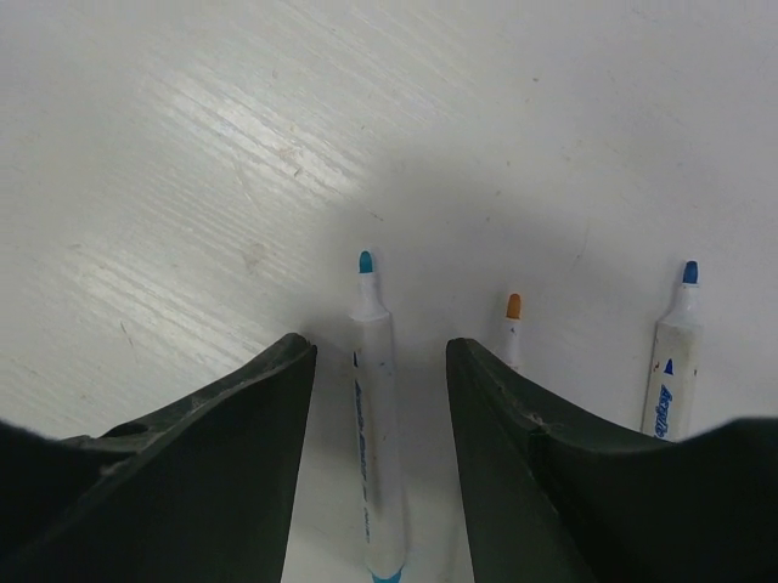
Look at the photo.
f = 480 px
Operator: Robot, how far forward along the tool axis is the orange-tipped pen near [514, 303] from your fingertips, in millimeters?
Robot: 9
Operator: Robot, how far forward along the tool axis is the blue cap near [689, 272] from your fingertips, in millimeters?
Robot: 16
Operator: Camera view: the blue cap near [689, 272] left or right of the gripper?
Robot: right
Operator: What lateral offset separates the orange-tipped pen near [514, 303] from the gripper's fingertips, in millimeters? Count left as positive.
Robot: -42
